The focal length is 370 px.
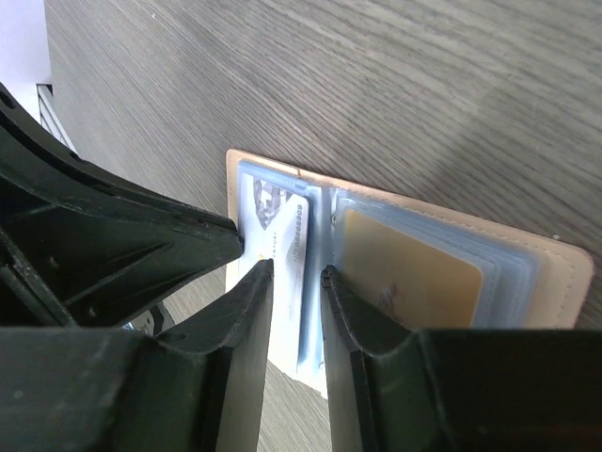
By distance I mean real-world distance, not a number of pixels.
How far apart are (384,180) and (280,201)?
52 millimetres

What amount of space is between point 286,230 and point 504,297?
0.09 m

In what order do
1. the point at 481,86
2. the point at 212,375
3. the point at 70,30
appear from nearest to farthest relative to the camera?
1. the point at 212,375
2. the point at 481,86
3. the point at 70,30

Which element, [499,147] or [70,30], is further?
[70,30]

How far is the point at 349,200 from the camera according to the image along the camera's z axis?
137mm

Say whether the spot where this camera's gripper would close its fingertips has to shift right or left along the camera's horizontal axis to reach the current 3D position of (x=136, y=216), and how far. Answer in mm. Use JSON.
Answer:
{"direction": "left", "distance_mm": 65}

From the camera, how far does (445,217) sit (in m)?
0.11

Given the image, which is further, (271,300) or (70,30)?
(70,30)

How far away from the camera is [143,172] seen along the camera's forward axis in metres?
0.29

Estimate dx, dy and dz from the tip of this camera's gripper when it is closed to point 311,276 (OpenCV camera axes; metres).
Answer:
(0.007, 0.004, 0.008)

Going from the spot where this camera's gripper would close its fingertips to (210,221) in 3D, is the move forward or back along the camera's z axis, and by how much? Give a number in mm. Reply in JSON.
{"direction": "forward", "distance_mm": 28}

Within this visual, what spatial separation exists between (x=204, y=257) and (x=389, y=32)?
12.4cm

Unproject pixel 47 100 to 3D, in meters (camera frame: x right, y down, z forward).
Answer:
(-0.342, -0.168, 0.488)

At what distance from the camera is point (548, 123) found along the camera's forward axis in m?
0.09

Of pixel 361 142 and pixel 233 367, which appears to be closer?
pixel 233 367

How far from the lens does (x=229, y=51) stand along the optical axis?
173 mm

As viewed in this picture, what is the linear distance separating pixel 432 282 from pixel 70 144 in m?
0.48

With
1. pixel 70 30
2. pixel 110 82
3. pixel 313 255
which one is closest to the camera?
pixel 313 255

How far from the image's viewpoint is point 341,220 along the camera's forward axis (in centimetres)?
14.1

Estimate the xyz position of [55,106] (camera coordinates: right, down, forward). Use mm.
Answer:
(-313, -151, 462)

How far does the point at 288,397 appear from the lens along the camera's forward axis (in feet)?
0.67

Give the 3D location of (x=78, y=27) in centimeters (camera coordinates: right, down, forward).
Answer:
(-20.1, -17.7, 32.6)

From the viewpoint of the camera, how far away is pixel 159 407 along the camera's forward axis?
1.64 inches

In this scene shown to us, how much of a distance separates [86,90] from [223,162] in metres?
0.25

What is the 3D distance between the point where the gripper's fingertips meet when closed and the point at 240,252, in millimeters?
48

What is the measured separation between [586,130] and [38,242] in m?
0.17

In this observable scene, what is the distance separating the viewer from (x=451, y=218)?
0.11 meters
